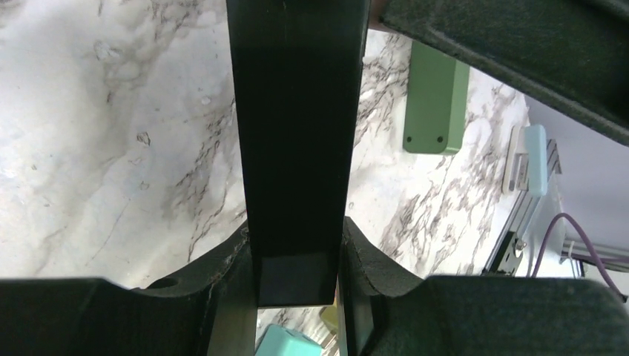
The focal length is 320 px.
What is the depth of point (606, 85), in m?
0.08
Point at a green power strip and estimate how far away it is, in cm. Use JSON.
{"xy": [438, 73], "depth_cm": 28.7}
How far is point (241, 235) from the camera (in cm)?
11.4
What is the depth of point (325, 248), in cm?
11.1
